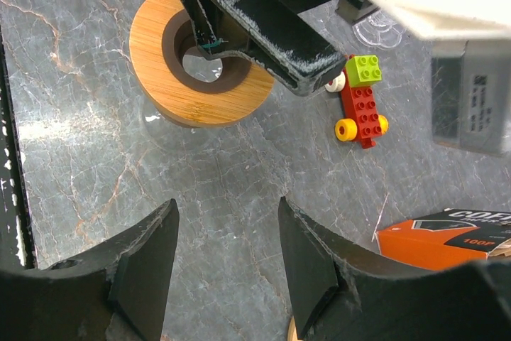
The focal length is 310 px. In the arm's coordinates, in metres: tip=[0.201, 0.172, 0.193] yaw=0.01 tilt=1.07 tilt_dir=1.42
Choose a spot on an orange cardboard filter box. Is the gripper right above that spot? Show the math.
Orange cardboard filter box: pixel (438, 241)
Spot straight below the gripper: (180, 213)
Error right in the image ≈ 0.248 m
Error up in the image ≈ -0.029 m
Image right, in the arm's axes = (cos(yaw), sin(yaw)) = (cos(0.01), sin(0.01)) = (1.000, 0.010)
Image up, in the arm's axes = (-sin(yaw), cos(yaw)) = (-0.010, 1.000)
Move = error right · image right + error up · image up = 0.248 · (1.000, 0.010) + (-0.029) · (-0.010, 1.000) = (0.248, -0.027) m
Target = tip + move = (0.201, 0.172) + (0.248, -0.027) = (0.449, 0.145) m
Distance to move = √(0.248² + (-0.027)²) = 0.249 m
Lined up (within 0.02 m)? 0.249 ≥ 0.02, so no
